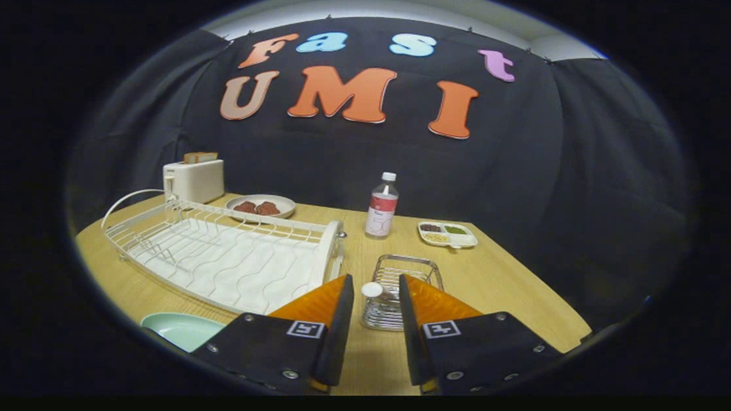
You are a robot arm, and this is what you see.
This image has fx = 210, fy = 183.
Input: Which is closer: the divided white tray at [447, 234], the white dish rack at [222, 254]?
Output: The white dish rack.
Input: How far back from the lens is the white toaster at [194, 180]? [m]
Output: 0.454 m.
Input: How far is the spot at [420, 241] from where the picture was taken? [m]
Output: 0.544 m.
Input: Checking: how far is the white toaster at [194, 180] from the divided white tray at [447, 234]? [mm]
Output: 746 mm.
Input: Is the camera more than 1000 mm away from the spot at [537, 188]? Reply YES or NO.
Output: NO.
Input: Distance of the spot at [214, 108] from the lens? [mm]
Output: 617 mm.
